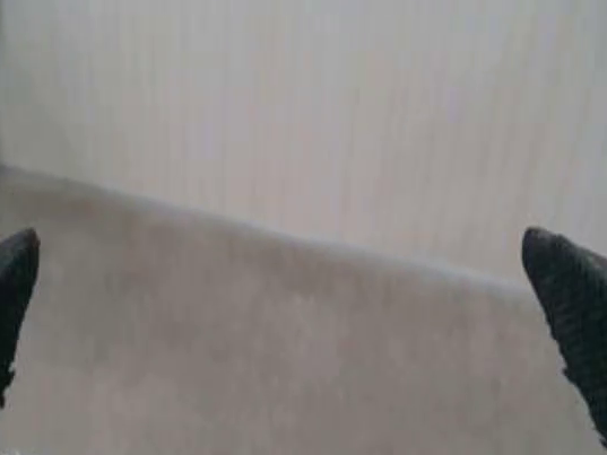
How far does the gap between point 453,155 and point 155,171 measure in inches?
17.58

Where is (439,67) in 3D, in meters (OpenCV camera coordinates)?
(0.168, -0.152, 0.730)

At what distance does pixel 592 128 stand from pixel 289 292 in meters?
0.404

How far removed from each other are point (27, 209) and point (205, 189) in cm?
29.0

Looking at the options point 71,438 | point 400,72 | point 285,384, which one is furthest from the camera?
point 400,72

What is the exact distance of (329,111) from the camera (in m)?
0.778

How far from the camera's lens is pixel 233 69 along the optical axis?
782 millimetres

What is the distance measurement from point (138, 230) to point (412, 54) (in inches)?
17.31

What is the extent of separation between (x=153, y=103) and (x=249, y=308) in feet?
0.948

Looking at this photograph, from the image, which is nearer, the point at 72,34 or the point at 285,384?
the point at 285,384

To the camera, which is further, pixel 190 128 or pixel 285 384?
pixel 190 128

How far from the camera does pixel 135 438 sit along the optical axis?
55.2 cm

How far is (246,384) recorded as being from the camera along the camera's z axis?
629mm

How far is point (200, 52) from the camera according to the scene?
78.1 centimetres

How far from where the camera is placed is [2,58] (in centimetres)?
84.8

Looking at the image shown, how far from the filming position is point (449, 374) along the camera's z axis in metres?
0.688

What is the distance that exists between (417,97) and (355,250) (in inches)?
7.80

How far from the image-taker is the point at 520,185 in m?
0.768

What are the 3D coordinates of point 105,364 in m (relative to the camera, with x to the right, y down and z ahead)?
(-0.231, 0.120, 0.622)

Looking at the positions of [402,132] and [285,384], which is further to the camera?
[402,132]

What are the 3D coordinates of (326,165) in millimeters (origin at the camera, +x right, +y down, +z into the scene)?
(30, -67, 810)

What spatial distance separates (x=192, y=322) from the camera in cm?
69.6

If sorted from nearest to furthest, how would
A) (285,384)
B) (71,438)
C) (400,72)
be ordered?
(71,438) < (285,384) < (400,72)
